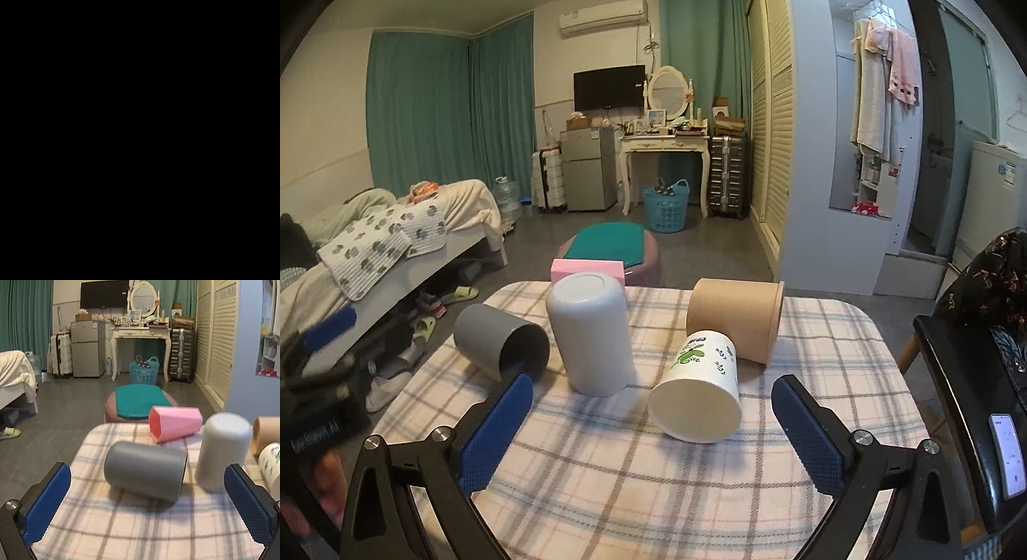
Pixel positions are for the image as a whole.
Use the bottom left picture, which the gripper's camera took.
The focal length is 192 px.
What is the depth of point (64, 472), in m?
0.097
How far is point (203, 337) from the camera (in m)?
2.167
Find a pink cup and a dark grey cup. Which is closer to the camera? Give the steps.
Pink cup: at (175, 422), depth: about 35.4 cm
Dark grey cup: at (144, 474), depth: about 21.8 cm
Depths: 21.8 < 35.4
Closer: dark grey cup
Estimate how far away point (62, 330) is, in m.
2.684
